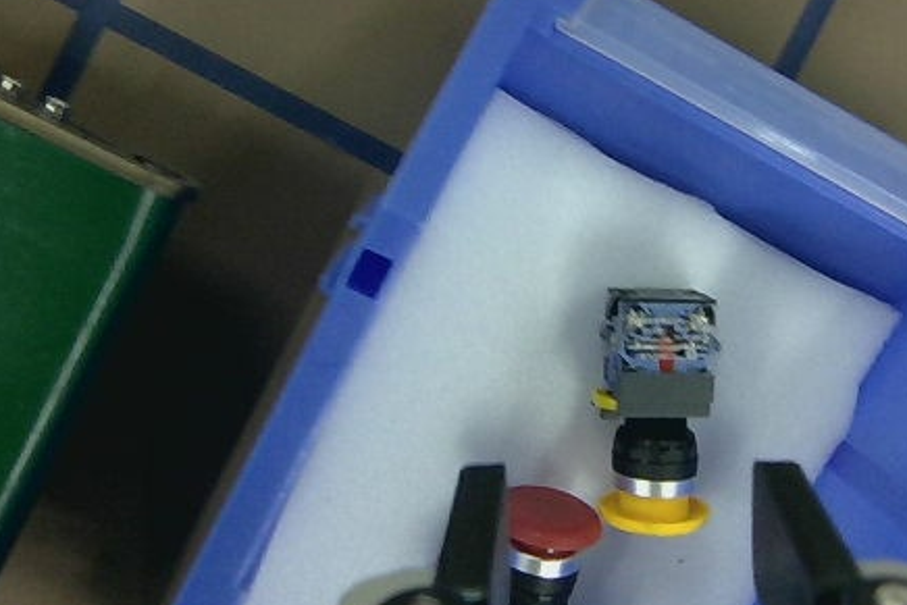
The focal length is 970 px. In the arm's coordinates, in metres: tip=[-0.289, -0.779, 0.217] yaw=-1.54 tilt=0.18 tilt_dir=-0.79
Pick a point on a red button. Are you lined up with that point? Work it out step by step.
Red button: pixel (550, 524)
Going straight down, the gripper lands at: (523, 340)
Gap right in the picture: about 0.006 m
Gap up in the picture: about -0.059 m
Picture right, in the arm's axes = (cos(yaw), sin(yaw)) = (cos(-1.54), sin(-1.54)) = (0.031, -1.000)
Picture up, in the arm's axes = (-sin(yaw), cos(yaw)) = (1.000, 0.031)
Move = gap right * picture right + gap up * picture up = 0.006 * (0.031, -1.000) + (-0.059) * (1.000, 0.031) = (-0.059, -0.008) m
Target = tip + move = (-0.289, -0.779) + (-0.059, -0.008) = (-0.348, -0.787) m
Distance to move = sqrt((-0.059)^2 + (-0.008)^2) = 0.060 m
Lined up (within 0.02 m)? 0.060 >= 0.02, so no
